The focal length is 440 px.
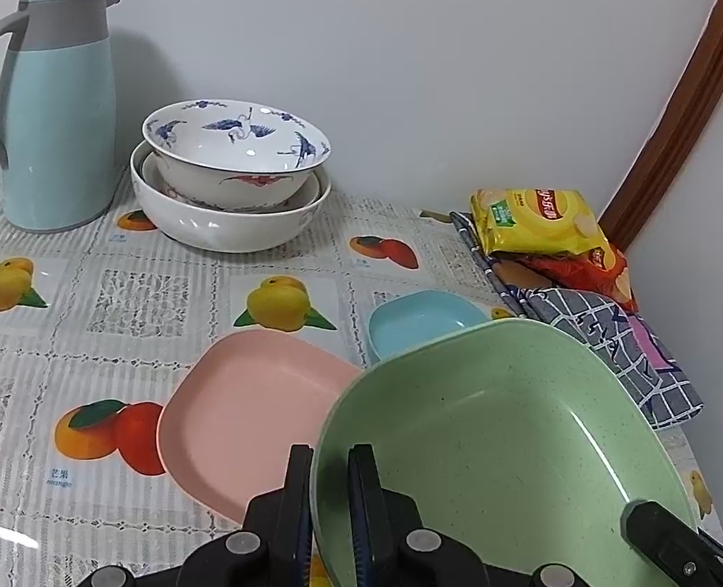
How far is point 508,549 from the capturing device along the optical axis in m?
0.125

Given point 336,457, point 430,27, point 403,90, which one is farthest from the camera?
point 403,90

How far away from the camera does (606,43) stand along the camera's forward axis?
0.494 m

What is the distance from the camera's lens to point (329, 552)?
0.317 ft

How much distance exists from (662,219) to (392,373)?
764 millimetres

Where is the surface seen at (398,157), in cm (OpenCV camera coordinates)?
(5.2, -18.3, 56.5)

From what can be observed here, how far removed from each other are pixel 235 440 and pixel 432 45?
0.483 metres

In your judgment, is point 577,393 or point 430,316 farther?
point 430,316

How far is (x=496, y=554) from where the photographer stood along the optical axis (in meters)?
0.123

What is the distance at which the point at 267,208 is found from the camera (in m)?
0.388

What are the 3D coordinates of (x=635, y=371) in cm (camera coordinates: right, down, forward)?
(34.5, 8.5, 46.0)

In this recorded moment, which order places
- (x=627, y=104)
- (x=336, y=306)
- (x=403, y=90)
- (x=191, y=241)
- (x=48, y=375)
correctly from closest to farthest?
(x=48, y=375), (x=191, y=241), (x=336, y=306), (x=403, y=90), (x=627, y=104)

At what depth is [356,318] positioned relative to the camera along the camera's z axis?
0.387 m

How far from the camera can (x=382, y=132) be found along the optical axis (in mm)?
535

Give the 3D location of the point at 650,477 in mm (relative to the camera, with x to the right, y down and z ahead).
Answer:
(121, 70, 138)

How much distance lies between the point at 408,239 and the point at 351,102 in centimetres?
18.3

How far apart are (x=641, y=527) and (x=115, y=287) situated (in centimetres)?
38.0

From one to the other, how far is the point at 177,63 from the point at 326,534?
0.482m

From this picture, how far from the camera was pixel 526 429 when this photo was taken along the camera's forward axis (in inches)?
6.13

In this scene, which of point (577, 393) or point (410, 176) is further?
point (410, 176)

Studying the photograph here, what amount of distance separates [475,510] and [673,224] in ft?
2.443

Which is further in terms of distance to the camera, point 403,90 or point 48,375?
point 403,90

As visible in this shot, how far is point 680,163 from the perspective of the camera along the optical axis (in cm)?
59.8
